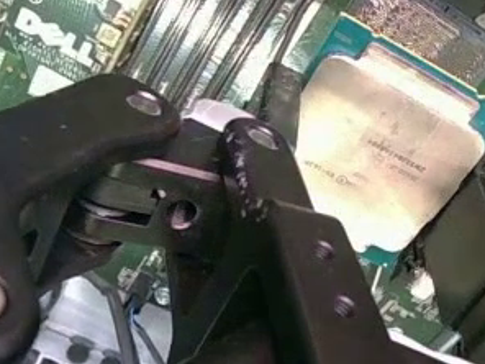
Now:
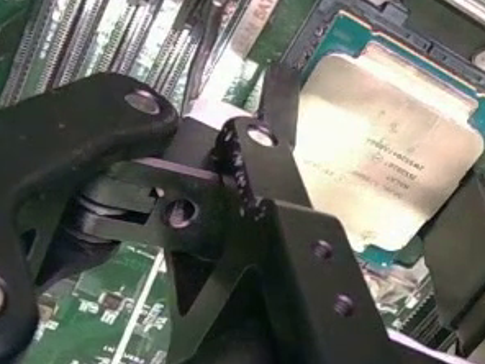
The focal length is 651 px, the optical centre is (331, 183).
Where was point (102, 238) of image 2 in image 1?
on the gripper
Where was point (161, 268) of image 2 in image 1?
hidden
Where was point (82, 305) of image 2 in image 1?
hidden
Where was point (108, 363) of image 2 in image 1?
hidden
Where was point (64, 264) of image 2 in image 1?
on the gripper
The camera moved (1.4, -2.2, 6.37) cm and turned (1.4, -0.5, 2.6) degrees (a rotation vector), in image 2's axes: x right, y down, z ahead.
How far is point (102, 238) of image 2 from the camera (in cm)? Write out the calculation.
Match in image 1: it moves with the camera, so can't triangulate
Depth by eye ≈ 10.5 cm
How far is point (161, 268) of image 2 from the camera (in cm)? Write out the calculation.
Match in image 1: hidden, so can't triangulate
Depth by eye ≈ 17.8 cm
